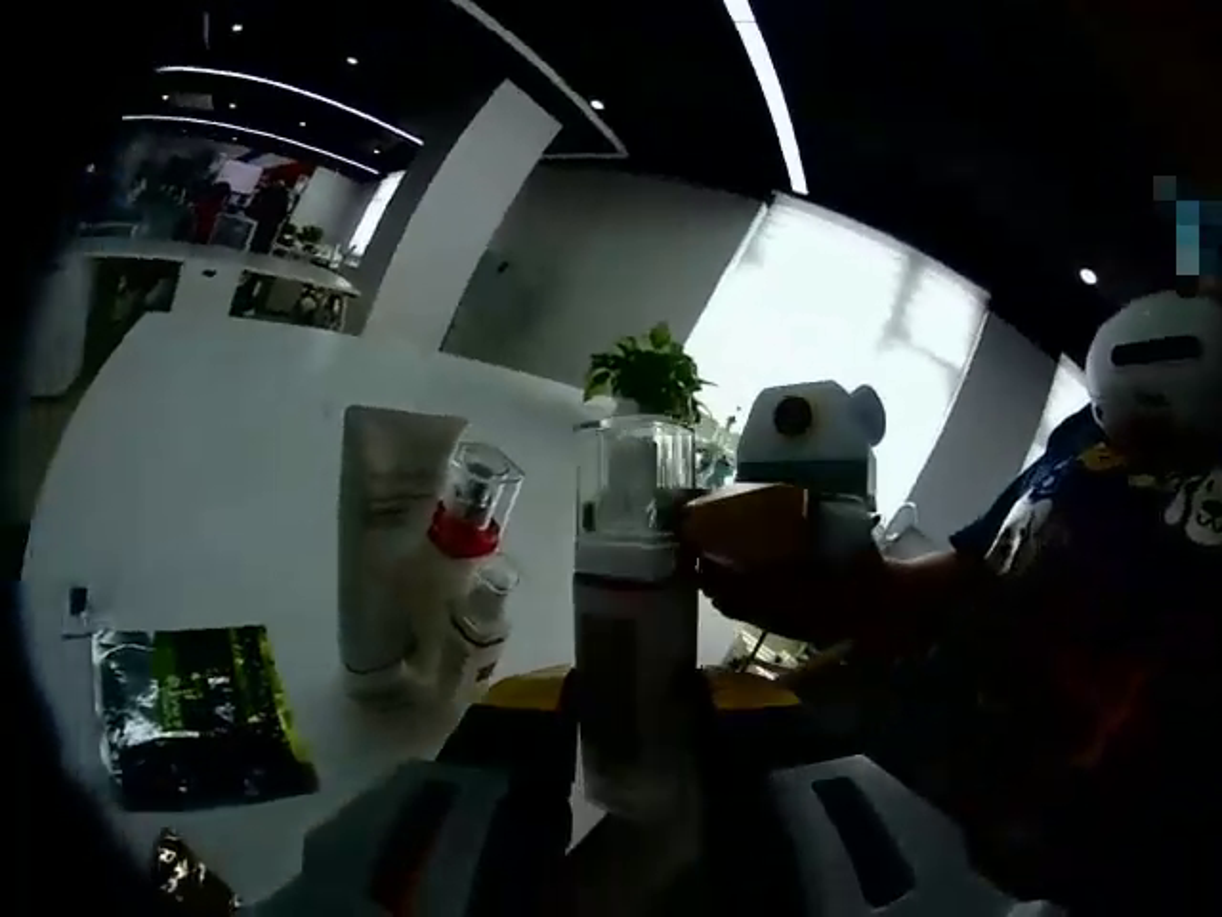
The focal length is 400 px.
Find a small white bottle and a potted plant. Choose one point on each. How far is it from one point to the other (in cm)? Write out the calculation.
Small white bottle: pixel (478, 635), depth ~ 18.9 cm
Potted plant: pixel (646, 371), depth ~ 115.0 cm
Difference across the image ~ 42.2 cm
Depth difference = 115.0 - 18.9 = 96.1 cm
Straight-line distance = sqrt(difference across the image**2 + depth difference**2) = sqrt(42.2**2 + 96.1**2) = 105.0 cm
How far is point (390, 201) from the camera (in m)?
2.031
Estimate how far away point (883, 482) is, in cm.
201.3
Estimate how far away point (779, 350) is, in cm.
225.1
